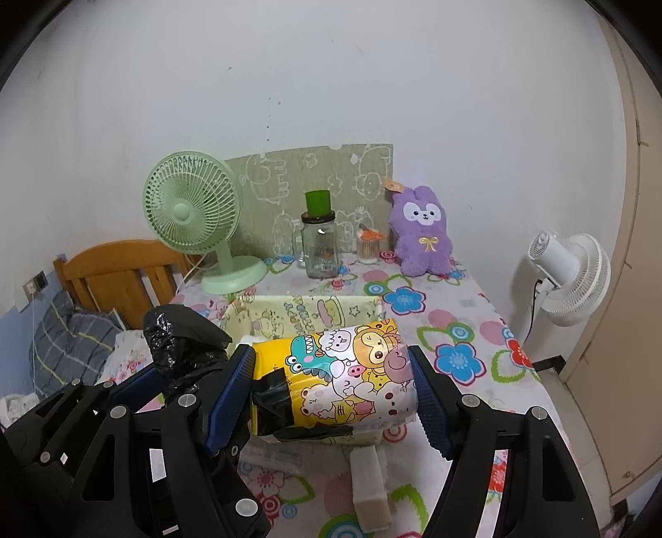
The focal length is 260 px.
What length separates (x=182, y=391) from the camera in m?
0.11

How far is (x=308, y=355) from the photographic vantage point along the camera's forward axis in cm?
11.5

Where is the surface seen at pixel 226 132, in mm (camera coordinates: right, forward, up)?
(-261, 529, 386)

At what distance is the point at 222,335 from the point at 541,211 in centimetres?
90.0

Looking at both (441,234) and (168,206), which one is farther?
(441,234)

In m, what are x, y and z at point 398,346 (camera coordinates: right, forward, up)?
(0.032, 0.112, -0.029)

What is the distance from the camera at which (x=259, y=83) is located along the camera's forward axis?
46.5 centimetres

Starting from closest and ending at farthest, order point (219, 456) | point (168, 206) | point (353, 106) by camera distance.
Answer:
point (219, 456) → point (168, 206) → point (353, 106)

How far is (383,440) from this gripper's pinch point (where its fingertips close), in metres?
0.19

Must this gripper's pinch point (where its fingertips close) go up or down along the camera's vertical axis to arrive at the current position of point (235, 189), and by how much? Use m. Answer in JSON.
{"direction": "up", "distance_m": 0.208}

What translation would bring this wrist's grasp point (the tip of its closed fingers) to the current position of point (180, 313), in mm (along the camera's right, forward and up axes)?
(-89, 2, 19)

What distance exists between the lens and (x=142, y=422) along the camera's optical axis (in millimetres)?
61

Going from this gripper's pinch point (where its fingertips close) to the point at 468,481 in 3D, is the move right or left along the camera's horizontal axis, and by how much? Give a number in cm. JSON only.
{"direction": "right", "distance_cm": 3.2}

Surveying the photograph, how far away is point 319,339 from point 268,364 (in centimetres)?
2.7

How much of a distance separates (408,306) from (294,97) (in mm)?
537

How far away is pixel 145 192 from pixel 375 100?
0.55 meters

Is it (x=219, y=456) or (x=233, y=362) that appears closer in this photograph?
(x=219, y=456)

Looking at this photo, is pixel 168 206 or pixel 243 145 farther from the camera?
pixel 243 145

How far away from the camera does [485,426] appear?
57 mm

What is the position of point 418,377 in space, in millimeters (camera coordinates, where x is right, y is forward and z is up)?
(36, 93, -38)

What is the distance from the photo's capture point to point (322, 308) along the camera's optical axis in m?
0.33

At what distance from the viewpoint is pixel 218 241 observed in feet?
1.57

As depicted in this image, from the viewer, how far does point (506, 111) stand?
0.45 meters

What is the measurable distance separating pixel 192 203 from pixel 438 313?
48.5 cm

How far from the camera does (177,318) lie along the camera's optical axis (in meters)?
0.13

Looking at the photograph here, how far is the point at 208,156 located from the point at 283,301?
0.975ft

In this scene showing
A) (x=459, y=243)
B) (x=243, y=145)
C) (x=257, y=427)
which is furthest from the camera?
(x=459, y=243)
